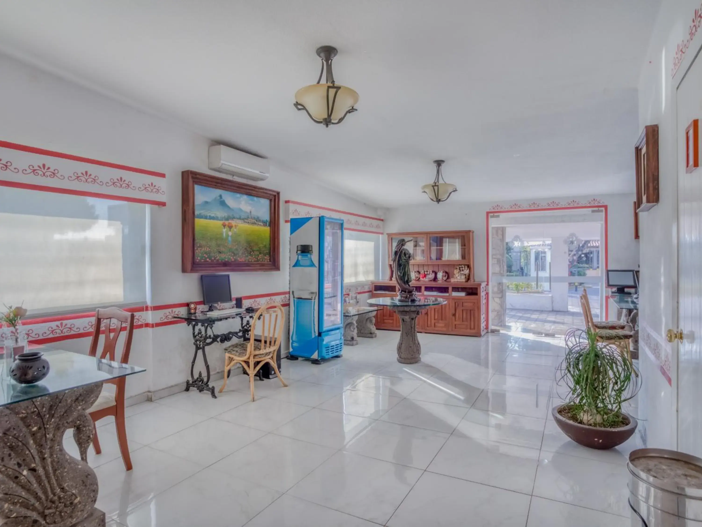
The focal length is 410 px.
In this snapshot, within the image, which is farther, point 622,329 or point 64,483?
point 622,329

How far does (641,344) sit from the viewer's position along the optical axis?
3080 millimetres

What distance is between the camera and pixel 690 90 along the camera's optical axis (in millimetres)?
1678

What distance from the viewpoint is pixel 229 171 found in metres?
4.76

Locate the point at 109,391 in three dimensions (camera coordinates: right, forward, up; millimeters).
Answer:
(-1739, 2947, -922)

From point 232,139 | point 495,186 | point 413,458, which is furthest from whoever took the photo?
point 495,186

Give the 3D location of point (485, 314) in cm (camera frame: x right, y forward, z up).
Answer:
(267, 809, -101)

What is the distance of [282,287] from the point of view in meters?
5.82

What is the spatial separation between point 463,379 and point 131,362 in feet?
11.7

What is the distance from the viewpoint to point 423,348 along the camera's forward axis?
6586 mm

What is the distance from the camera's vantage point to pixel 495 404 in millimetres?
3949

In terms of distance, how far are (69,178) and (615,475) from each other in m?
4.57

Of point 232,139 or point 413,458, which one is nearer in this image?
point 413,458

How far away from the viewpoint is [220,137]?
464 centimetres

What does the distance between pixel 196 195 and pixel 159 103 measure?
102 centimetres

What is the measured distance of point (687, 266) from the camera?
1756 mm

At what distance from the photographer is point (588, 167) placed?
566 centimetres

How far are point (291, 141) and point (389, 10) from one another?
8.35ft

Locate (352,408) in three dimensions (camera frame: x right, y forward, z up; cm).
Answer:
(1, 387, -137)

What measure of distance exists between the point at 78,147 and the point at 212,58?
151cm

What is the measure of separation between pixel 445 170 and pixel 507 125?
1.83m

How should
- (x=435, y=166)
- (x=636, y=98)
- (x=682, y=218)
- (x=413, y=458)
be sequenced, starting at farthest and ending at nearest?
(x=435, y=166) > (x=636, y=98) > (x=413, y=458) > (x=682, y=218)

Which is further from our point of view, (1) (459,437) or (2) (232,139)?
(2) (232,139)
